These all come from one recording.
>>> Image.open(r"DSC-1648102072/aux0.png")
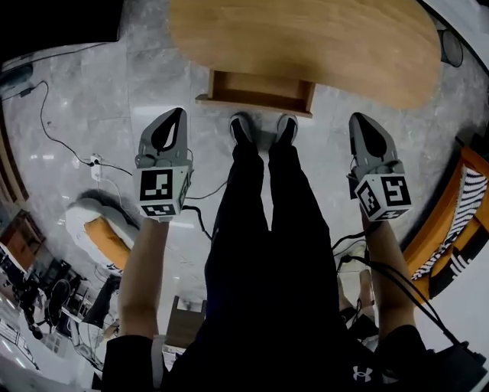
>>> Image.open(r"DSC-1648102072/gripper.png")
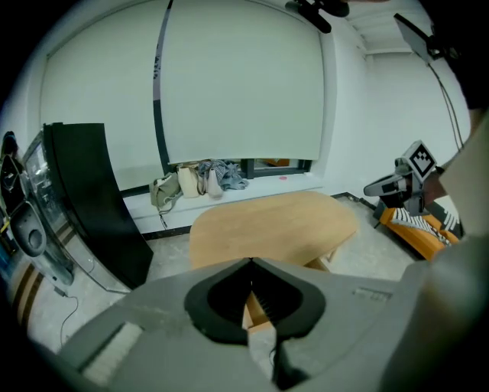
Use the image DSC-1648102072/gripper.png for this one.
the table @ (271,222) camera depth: 546 mm
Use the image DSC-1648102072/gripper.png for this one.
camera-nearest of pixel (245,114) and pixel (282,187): Pixel (245,114)
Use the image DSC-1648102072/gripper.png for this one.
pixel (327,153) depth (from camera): 1169 mm
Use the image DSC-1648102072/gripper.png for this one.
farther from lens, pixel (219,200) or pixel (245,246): Pixel (219,200)
